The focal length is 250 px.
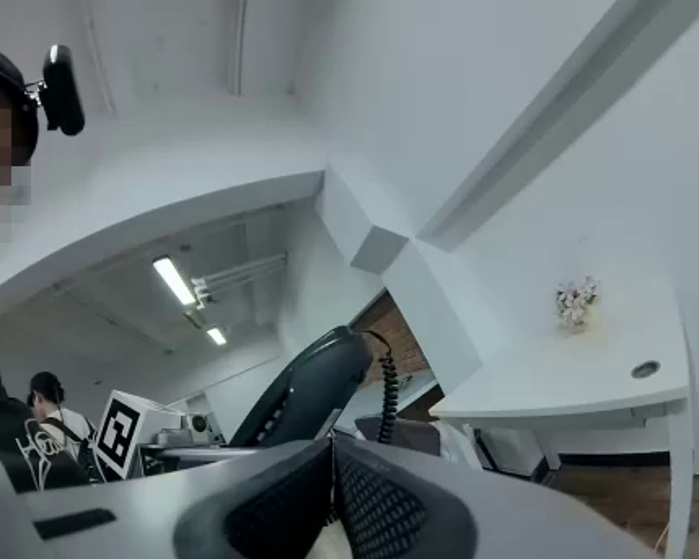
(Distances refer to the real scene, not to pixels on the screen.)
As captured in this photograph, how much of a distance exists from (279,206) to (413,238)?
2046 mm

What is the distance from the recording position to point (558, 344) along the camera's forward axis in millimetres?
729

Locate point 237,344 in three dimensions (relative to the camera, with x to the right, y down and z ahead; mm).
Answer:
(-2549, 1441, 5111)

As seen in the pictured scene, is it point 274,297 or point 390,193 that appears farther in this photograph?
point 274,297

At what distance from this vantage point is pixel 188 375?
4448mm

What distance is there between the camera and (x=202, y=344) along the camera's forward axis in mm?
4822

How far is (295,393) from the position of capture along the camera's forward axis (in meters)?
0.17

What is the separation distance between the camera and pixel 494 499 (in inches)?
1.76

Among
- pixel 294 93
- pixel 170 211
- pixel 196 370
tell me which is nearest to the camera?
pixel 170 211

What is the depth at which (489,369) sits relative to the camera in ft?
3.00

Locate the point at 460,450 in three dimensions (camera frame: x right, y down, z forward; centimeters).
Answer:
(44.2, 65.0, 77.9)

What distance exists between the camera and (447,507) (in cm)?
4.5

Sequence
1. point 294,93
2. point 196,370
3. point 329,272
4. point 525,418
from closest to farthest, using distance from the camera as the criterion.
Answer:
point 525,418 < point 294,93 < point 329,272 < point 196,370

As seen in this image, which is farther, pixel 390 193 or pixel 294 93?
pixel 294 93

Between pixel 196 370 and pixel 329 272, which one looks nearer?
pixel 329 272

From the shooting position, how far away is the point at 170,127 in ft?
3.99

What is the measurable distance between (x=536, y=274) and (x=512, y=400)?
582mm

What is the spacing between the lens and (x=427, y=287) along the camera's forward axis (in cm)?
122.6

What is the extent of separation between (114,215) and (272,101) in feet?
4.43

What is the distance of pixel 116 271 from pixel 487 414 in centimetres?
364.9

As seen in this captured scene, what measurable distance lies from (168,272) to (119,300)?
4.435 feet

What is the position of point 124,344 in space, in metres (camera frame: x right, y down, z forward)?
(-4.251, 1.114, 3.515)

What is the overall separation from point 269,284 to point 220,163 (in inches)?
119.04
